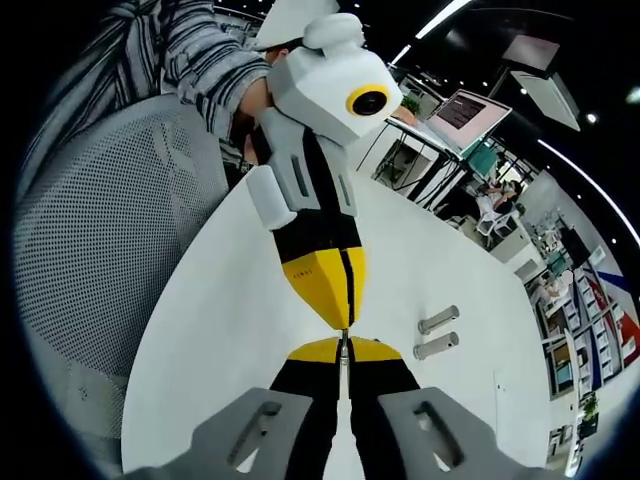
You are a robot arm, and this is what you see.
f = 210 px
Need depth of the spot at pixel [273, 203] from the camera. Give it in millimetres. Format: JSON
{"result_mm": 97}
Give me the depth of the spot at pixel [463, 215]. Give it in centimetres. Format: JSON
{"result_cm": 201.7}
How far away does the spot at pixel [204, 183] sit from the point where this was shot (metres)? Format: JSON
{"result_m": 0.238}
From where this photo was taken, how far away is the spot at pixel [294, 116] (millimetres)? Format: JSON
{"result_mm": 107}
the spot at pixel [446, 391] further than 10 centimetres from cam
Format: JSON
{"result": true}
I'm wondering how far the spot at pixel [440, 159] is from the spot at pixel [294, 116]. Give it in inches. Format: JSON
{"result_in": 28.9}
